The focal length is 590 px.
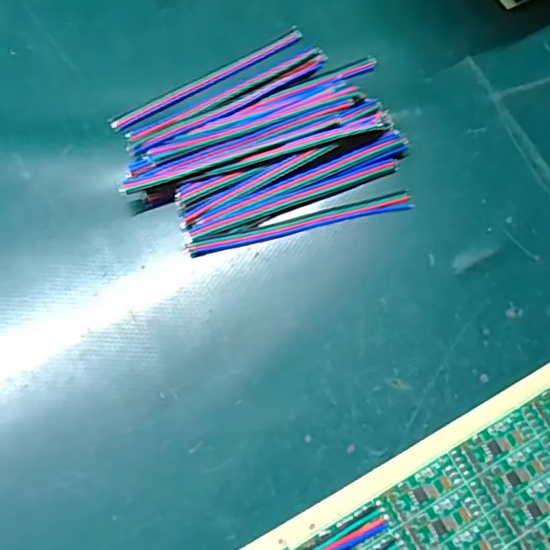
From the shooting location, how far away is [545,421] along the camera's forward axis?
216 millimetres

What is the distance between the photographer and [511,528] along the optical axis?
203 mm

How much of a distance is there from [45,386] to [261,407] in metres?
0.082

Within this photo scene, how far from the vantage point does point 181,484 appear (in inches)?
8.45

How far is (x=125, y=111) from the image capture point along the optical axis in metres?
0.260

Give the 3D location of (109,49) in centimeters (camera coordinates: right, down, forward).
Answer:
(-7.7, -10.5, 27.2)

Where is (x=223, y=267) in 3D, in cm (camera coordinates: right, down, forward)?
(-2.1, -0.3, 24.1)

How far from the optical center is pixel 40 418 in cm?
21.8

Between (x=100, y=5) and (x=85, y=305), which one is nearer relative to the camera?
(x=85, y=305)

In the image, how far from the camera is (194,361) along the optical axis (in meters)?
0.227

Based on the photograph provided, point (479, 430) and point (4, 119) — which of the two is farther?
point (4, 119)

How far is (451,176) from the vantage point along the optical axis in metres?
0.258

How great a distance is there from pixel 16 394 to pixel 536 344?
206mm

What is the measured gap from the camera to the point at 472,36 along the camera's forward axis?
0.287 meters

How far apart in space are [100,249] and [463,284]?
0.152 meters

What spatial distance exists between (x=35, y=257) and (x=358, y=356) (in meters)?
0.137

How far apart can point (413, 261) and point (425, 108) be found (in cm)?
7.4

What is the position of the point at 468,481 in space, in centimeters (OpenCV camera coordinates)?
(6.9, 7.3, 20.8)

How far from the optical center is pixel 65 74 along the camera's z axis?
0.264 metres

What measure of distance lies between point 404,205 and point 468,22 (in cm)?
10.9

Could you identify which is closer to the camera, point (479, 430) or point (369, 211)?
point (479, 430)

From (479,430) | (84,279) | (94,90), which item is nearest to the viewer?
(479,430)

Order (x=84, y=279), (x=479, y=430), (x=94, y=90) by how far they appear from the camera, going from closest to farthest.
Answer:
1. (x=479, y=430)
2. (x=84, y=279)
3. (x=94, y=90)
